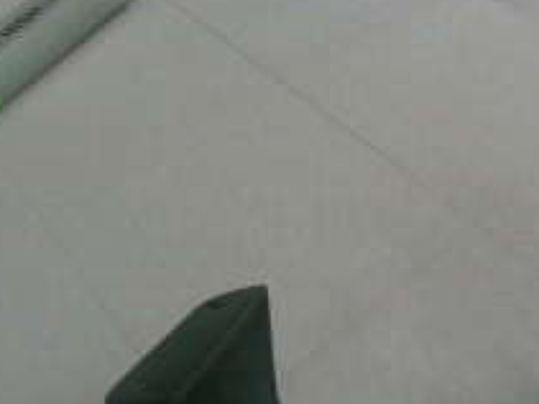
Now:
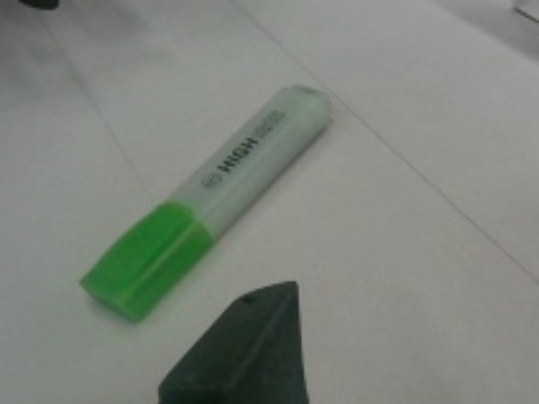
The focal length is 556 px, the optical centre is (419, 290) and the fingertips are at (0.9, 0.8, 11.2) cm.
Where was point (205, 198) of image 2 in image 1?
out of view
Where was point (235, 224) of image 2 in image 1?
[25, 90]
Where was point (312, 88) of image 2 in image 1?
out of view
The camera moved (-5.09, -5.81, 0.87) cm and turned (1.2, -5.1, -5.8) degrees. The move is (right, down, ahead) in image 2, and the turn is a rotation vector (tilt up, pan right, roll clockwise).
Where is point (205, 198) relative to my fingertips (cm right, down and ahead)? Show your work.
Same point in image 1: out of view, so can't triangulate
Estimated depth ≈ 20.1 cm
Right of the camera = (x − centre x) × depth ÷ focal length = (205 − 419) × 20.1 ÷ 556 = -7.7 cm
Down from the camera = (y − centre y) × depth ÷ focal length = (198 − 290) × 20.1 ÷ 556 = -3.3 cm
Offset = (right, down, depth) − fingertips = (-7.7, -3.3, 20.1) − (0.9, 0.8, 11.2) = (-8.6, -4.1, 8.9) cm
Would closing now pinch that exact spot? no
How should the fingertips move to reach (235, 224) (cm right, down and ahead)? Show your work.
Same point in image 1: (25, 90)
Lens distortion: small
With the camera's turn undone = (25, 90) rotated by (-1.2, 5.1, 5.8) degrees = (117, 80)
Shift in y = 80 − 224 = -144 px
Pixels from centre = 80 − 290 = -210 px
Depth = (focal length × move down − pixels from centre × move ahead) ÷ shift = (556 × (-5.81) − (-210) × 0.87) ÷ (-144) = (-3230.36 − (-182.7)) ÷ (-144) = -3047.66 ÷ (-144) = 21.2 cm
Right of the camera = (x − centre x) × depth ÷ focal length = (235 − 419) × 21.2 ÷ 556 = -7.0 cm
Down from the camera = (y − centre y) × depth ÷ focal length = (224 − 290) × 21.2 ÷ 556 = -2.5 cm
Offset = (right, down, depth) − fingertips = (-7.0, -2.5, 21.2) − (0.9, 0.8, 11.2) = (-7.9, -3.3, 10.0) cm
Would closing now pinch that exact spot? no
